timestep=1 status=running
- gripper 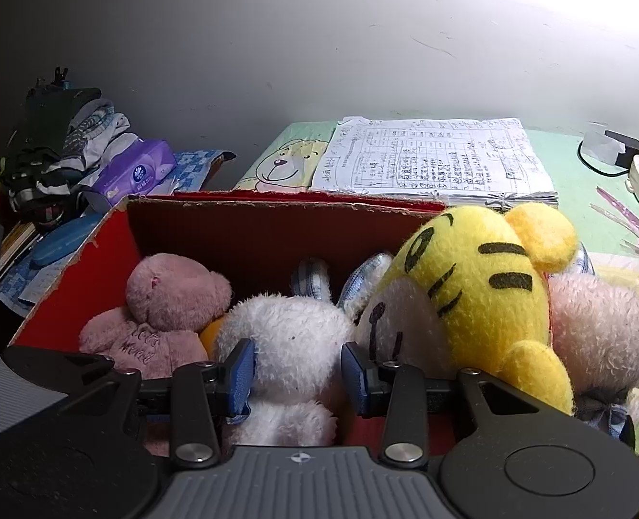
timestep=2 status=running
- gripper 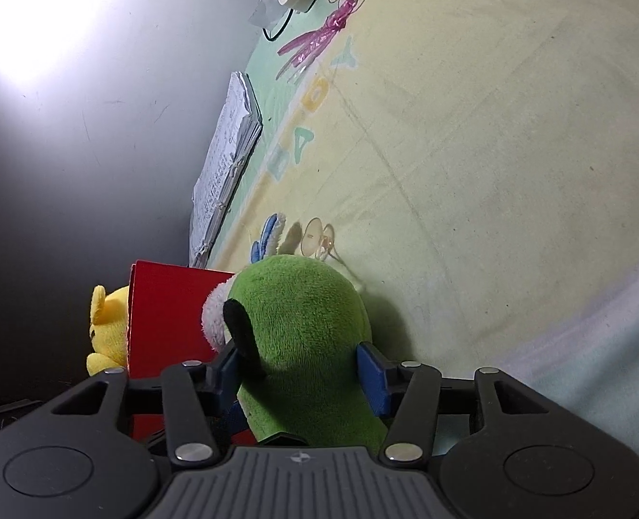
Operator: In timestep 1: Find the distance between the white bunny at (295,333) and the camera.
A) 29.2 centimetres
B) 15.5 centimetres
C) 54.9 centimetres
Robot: B)
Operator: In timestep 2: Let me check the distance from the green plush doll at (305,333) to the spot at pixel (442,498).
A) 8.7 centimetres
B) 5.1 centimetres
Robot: A)
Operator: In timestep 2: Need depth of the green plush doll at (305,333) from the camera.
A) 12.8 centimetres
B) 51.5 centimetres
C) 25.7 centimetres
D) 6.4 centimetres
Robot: A)
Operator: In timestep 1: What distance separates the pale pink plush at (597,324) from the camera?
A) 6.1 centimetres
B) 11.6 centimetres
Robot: B)
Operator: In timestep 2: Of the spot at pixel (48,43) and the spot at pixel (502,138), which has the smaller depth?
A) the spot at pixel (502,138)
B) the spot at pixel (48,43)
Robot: A)
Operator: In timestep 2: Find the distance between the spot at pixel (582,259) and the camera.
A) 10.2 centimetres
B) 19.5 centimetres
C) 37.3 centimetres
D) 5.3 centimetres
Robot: A)
